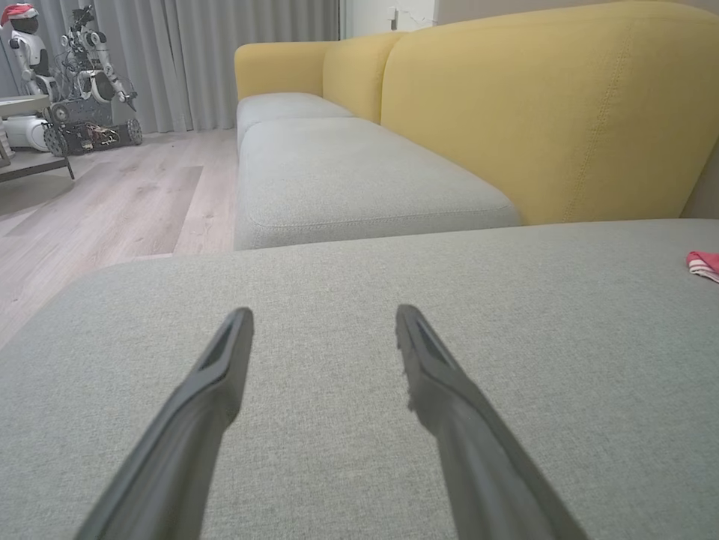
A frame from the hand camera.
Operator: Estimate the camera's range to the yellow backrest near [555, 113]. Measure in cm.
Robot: 71.9
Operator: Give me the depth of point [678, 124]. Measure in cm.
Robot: 66.7
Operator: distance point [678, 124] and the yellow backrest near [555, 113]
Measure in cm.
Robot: 19.6
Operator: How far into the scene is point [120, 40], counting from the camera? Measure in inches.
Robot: 113.1
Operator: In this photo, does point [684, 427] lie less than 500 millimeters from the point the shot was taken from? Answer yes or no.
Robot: Yes
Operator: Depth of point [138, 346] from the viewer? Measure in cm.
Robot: 30.0
